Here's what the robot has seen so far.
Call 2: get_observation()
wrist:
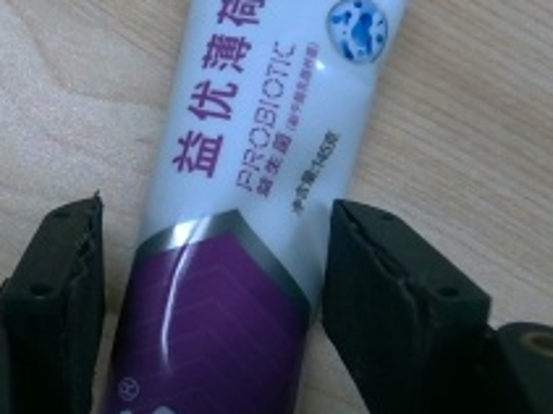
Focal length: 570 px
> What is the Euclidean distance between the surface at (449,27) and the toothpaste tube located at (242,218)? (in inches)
2.7
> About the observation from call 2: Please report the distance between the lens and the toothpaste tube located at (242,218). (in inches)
3.9
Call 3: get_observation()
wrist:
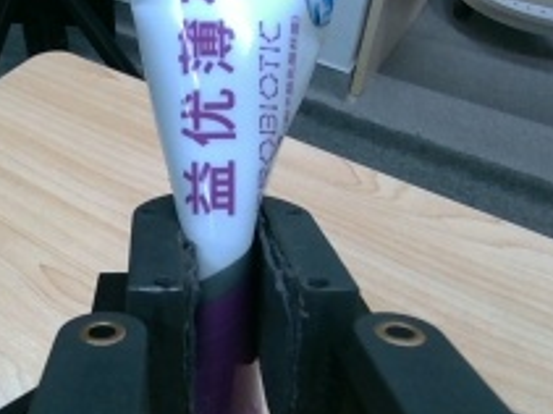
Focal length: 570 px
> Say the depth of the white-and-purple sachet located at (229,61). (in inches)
3.2
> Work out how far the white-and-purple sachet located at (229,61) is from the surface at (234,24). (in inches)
0.2
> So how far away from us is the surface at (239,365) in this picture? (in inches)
3.8
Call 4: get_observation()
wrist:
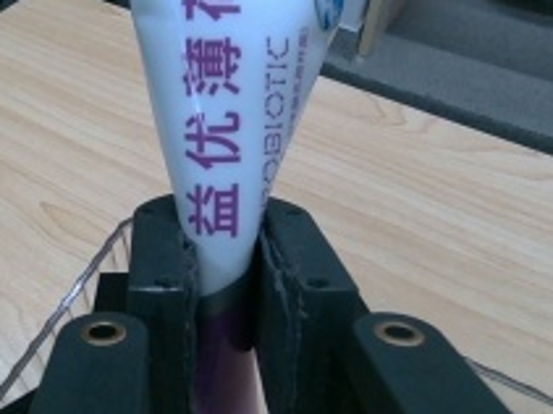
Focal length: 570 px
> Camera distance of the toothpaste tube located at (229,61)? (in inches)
3.0
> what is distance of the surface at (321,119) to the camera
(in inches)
13.9
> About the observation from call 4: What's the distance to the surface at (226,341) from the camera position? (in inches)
3.7
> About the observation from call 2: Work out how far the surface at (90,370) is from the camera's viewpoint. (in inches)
3.2
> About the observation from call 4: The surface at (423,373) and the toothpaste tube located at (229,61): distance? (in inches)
1.8
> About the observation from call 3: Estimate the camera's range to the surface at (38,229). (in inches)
12.8
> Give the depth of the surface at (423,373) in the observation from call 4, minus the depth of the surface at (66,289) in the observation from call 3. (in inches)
-9.1
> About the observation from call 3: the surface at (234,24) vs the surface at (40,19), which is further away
surface at (40,19)
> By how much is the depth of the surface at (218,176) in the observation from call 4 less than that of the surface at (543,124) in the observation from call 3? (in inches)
55.2
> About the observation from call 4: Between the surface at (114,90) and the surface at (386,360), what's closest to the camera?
surface at (386,360)
